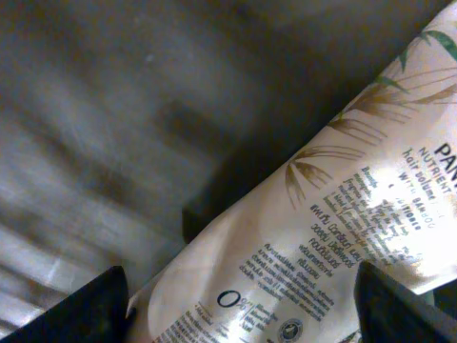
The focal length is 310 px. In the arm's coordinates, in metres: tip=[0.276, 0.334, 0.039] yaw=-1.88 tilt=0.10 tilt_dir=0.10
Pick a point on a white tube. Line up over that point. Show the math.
White tube: pixel (408, 191)
Spot straight below the gripper: (240, 281)
Offset right in the picture ~ 0.042 m
Offset up in the picture ~ 0.034 m
Picture right, in the arm's axes = (cos(yaw), sin(yaw)) = (cos(-1.88), sin(-1.88)) = (-0.304, -0.953)
Picture up, in the arm's axes = (-sin(yaw), cos(yaw)) = (0.953, -0.304)
Move = offset right * picture right + offset up * picture up = 0.042 * (-0.304, -0.953) + 0.034 * (0.953, -0.304) = (0.020, -0.050) m
Goal = tip + move = (0.276, 0.334) + (0.020, -0.050) = (0.296, 0.284) m
Length of the move = sqrt(0.020**2 + (-0.050)**2) = 0.054 m
Lined up before the move (within 0.02 m)? 0.054 >= 0.02, so no
